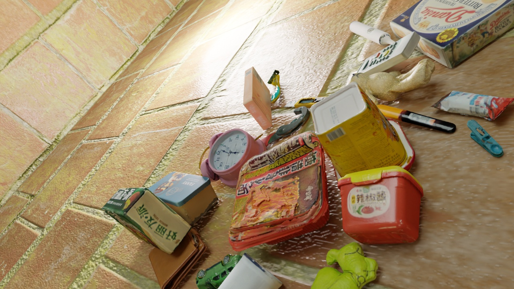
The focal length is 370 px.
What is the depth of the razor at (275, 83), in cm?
89.2
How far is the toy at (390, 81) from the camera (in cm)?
61.4
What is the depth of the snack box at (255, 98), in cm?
85.7
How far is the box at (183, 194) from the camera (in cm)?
76.6
